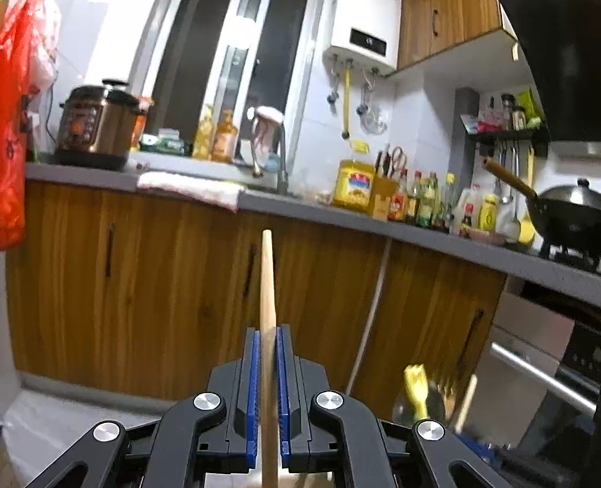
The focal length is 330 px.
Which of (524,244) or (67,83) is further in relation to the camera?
(524,244)

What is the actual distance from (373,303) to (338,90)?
1.02m

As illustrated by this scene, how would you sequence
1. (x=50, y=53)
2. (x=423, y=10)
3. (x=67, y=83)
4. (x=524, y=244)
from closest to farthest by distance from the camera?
1. (x=50, y=53)
2. (x=67, y=83)
3. (x=524, y=244)
4. (x=423, y=10)

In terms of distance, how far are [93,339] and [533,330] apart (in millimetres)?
1125

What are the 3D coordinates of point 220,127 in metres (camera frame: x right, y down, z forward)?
(-0.361, -0.543, 1.412)

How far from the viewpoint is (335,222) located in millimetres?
947

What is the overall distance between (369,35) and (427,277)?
3.843 feet

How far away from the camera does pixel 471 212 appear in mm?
1215

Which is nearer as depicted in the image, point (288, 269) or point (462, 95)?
point (288, 269)

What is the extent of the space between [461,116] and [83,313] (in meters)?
1.67

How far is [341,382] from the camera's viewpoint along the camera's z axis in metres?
1.09

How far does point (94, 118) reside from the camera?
2.522ft

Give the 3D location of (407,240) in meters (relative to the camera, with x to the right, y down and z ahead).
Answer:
(0.312, -0.011, 0.916)

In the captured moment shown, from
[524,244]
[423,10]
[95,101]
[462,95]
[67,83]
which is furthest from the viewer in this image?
[462,95]

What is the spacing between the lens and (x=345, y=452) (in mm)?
61

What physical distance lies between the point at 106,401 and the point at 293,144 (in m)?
1.32

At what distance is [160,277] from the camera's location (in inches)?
33.29

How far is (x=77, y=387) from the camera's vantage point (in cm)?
82.1

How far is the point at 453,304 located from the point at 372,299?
14.42 inches

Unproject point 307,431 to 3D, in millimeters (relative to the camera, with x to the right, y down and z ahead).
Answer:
(3, 46, 71)

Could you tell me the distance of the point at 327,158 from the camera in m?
1.48

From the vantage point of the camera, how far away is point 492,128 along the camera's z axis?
44.58 inches

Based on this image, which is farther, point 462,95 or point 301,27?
point 301,27
